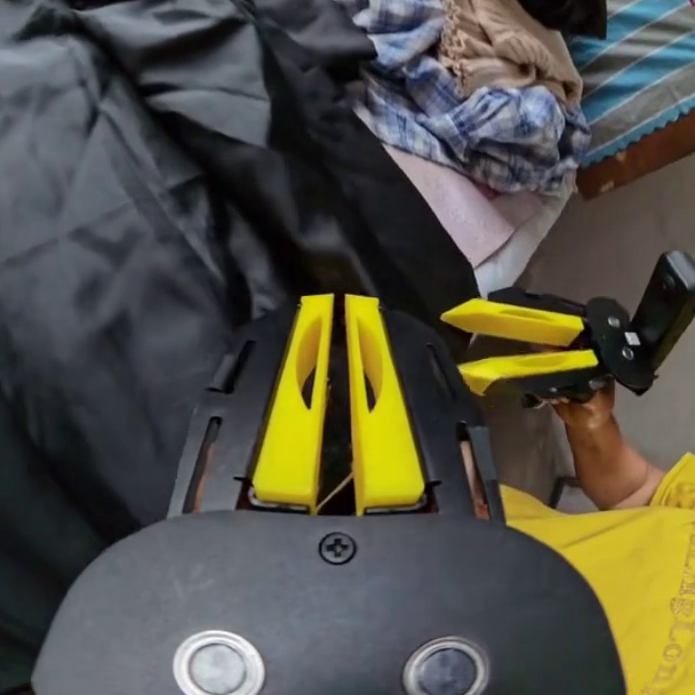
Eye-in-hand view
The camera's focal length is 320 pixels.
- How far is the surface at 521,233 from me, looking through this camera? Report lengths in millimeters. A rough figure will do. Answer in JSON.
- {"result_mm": 409}
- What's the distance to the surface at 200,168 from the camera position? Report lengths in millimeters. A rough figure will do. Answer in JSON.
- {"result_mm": 166}
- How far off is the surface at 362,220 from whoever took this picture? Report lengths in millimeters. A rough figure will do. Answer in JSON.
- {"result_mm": 204}
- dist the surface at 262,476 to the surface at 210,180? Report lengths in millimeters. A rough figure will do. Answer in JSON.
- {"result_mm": 179}
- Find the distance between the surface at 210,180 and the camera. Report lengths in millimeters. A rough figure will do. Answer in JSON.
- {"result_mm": 169}
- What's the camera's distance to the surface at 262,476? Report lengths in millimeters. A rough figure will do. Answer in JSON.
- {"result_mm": 67}
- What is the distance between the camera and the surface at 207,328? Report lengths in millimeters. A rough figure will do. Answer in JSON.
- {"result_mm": 160}
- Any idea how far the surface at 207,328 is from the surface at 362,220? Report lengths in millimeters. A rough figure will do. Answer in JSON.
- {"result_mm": 122}
